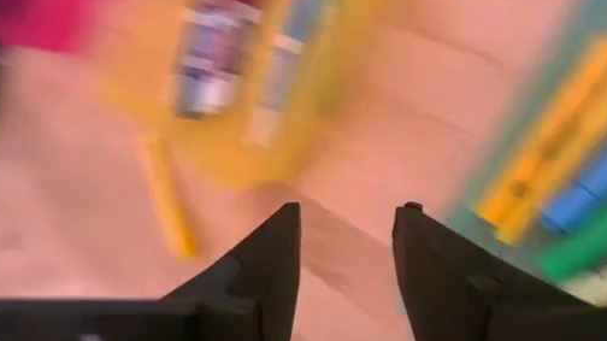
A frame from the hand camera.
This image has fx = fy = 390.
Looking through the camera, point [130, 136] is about 0.413 meters away.
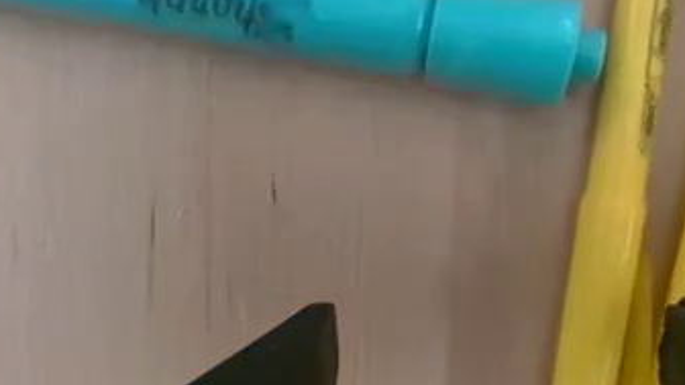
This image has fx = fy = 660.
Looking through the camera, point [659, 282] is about 0.113 meters away.
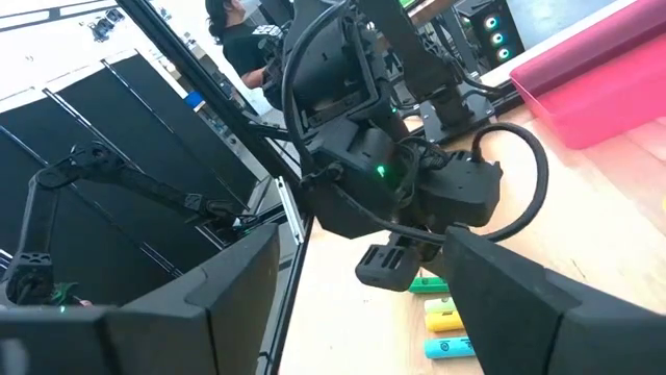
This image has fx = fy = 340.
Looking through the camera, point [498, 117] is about 0.597 meters away.
